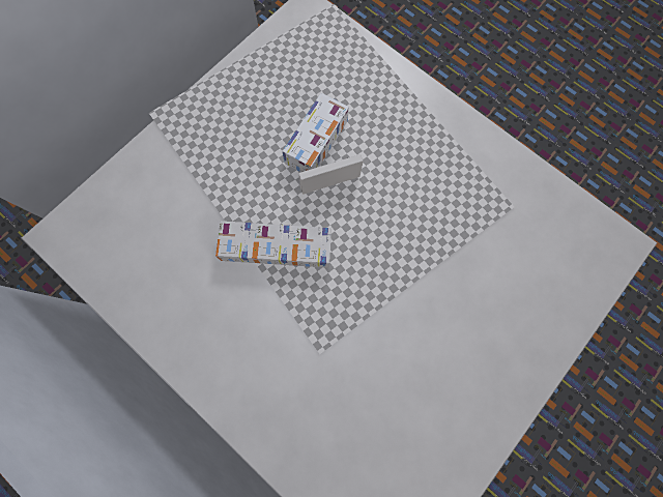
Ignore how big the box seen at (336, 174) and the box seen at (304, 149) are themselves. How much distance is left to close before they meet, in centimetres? 1.1cm
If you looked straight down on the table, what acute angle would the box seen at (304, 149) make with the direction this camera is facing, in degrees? 25°
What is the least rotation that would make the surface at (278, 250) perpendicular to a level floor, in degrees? 90°
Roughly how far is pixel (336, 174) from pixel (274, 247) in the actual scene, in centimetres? 15.6cm
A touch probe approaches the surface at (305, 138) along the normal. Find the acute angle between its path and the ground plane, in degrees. 90°
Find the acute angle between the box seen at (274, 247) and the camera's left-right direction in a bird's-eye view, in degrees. 4°
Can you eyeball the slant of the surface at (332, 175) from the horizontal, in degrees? 89°
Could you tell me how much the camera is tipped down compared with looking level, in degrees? 76°
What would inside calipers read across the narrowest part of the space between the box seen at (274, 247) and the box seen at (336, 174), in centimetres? 6.7cm
